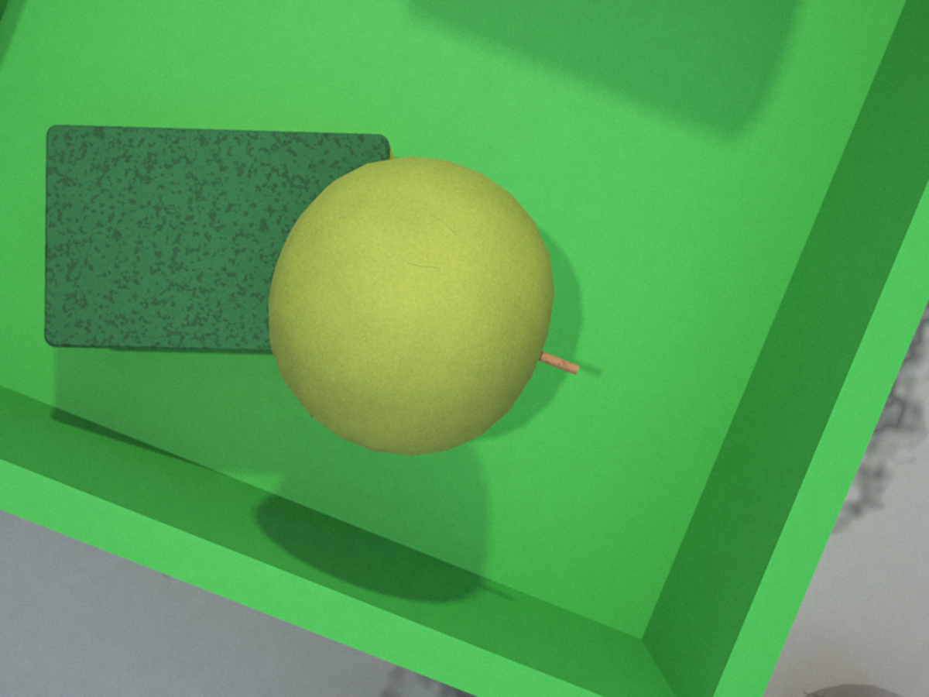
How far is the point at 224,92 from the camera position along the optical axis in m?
0.311

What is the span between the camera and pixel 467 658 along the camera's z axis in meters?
0.246

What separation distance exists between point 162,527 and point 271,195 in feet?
0.323

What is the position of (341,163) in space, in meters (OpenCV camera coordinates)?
(-0.036, -0.054, 0.274)

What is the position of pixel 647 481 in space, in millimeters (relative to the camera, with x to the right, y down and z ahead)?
(62, 45, 318)

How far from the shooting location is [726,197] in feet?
1.034

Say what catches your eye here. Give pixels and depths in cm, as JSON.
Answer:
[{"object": "sponge", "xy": [177, 230], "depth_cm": 27.3}]

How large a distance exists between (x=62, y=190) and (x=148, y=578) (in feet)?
0.437

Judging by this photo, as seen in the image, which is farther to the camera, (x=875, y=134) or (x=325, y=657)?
(x=325, y=657)

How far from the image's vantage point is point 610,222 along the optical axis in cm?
31.5

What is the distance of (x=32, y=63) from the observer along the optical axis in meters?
0.309

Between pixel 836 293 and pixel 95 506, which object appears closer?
pixel 95 506

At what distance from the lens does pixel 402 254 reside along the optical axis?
0.203m

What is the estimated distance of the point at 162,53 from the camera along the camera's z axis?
1.017 feet

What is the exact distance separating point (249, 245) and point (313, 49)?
79 mm

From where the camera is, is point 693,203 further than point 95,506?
Yes

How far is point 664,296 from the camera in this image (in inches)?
12.44

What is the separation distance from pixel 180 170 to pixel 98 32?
0.244 feet
